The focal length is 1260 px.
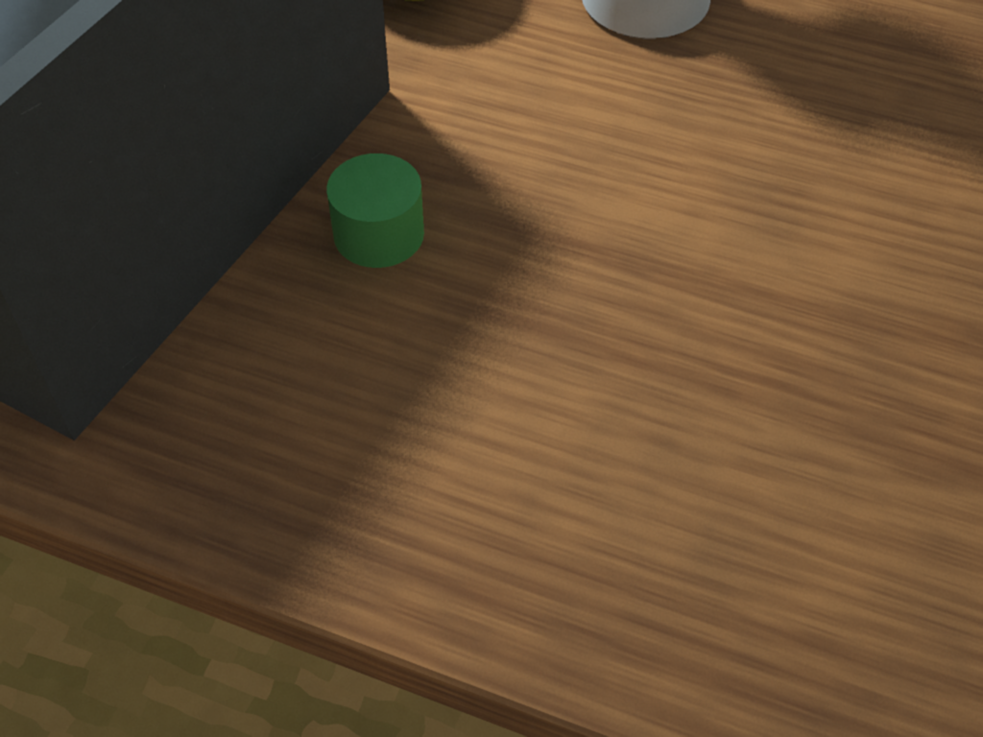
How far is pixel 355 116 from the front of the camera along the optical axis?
66.1 centimetres

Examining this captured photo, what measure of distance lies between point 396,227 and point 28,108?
193 mm

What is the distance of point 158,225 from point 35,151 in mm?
92

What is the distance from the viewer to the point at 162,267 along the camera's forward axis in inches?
21.92

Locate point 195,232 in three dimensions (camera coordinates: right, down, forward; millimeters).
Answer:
(-134, -61, 569)

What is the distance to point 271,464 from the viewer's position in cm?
54.4

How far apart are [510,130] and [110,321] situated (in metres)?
0.240

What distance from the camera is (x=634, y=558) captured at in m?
0.519

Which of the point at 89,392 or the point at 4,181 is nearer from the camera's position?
the point at 4,181

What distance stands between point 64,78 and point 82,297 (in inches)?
3.86

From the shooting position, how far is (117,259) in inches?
20.64

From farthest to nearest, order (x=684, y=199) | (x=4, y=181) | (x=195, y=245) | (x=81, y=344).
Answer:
(x=684, y=199)
(x=195, y=245)
(x=81, y=344)
(x=4, y=181)

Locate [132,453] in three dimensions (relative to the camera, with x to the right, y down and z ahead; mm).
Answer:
(-156, 37, 548)

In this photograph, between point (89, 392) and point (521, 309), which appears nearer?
point (89, 392)

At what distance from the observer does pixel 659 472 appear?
54.3 cm

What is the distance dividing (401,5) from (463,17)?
0.037 metres

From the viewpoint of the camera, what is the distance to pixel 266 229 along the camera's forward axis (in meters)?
0.625

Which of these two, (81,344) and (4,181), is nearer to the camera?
(4,181)

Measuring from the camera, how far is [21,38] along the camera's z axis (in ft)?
2.076

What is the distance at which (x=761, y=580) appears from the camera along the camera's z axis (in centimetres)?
51.3

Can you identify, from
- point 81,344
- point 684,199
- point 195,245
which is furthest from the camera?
point 684,199

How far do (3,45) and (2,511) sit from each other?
0.248 m

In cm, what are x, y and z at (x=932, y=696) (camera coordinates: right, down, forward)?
(17.0, 12.6, 48.4)
